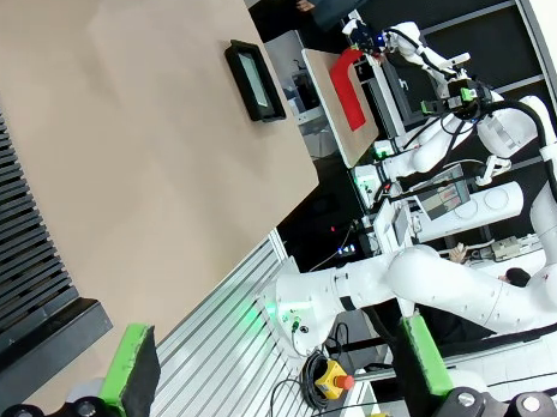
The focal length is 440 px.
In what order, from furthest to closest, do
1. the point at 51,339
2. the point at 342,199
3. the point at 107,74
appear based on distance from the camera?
the point at 342,199 > the point at 107,74 > the point at 51,339

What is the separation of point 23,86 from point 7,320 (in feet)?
0.820

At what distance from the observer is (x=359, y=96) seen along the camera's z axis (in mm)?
2713

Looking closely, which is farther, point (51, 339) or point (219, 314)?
point (219, 314)

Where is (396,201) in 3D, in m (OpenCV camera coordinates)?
(0.715, -0.040, 2.565)

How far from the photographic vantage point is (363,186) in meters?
2.070

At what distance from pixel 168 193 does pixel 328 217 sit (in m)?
1.702

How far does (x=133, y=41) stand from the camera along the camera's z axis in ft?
1.958

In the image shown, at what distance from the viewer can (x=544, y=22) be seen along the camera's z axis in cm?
366.8

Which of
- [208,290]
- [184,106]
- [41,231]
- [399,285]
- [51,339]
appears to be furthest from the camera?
[399,285]

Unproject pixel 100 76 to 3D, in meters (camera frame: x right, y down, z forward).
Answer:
(-0.231, -0.172, 0.513)

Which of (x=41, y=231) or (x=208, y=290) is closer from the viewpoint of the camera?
(x=41, y=231)

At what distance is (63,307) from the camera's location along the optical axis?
0.349m

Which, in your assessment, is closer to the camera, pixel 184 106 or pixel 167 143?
pixel 167 143

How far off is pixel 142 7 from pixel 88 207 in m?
0.385

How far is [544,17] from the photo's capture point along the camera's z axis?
3651 mm

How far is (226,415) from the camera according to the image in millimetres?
760

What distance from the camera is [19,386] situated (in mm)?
267

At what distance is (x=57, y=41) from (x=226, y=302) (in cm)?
60.2

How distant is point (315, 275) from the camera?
3.358 ft

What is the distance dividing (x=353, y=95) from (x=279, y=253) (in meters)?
1.690

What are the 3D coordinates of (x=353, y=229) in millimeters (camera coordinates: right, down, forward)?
(379, 106, 2172)

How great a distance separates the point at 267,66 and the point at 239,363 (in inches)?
28.03
